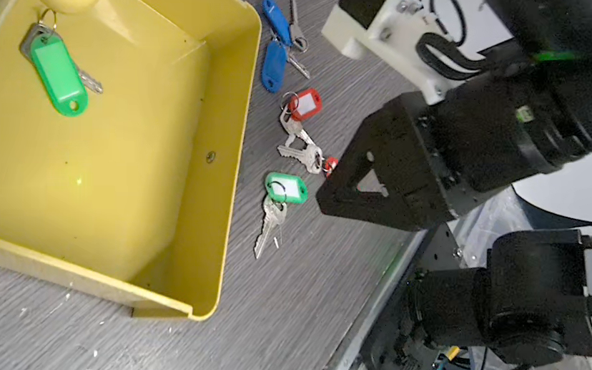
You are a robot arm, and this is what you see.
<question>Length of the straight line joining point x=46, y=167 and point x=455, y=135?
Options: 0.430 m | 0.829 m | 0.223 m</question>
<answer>0.223 m</answer>
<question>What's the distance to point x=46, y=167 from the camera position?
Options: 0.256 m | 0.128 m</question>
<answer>0.256 m</answer>
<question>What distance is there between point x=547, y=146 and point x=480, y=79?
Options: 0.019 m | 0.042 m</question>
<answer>0.042 m</answer>
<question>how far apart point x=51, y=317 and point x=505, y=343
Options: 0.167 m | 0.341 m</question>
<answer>0.341 m</answer>
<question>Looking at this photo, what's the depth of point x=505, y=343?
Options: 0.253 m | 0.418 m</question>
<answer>0.418 m</answer>
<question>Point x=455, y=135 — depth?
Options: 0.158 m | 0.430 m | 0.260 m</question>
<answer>0.260 m</answer>
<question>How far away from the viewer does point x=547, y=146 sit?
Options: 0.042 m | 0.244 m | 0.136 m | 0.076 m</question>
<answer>0.244 m</answer>
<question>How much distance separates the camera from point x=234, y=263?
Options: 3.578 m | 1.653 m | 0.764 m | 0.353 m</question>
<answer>0.353 m</answer>
